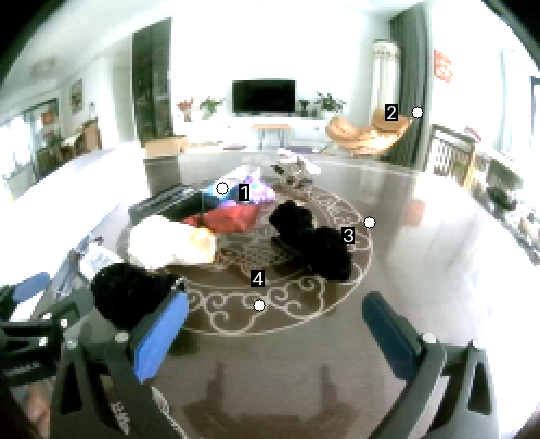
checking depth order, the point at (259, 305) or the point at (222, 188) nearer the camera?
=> The point at (259, 305)
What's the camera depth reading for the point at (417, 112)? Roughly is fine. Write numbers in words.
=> One hundred sixty-three centimetres
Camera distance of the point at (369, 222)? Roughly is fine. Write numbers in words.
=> Twenty-seven centimetres
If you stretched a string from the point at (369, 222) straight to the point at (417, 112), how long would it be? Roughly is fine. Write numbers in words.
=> Two hundred forty-two centimetres
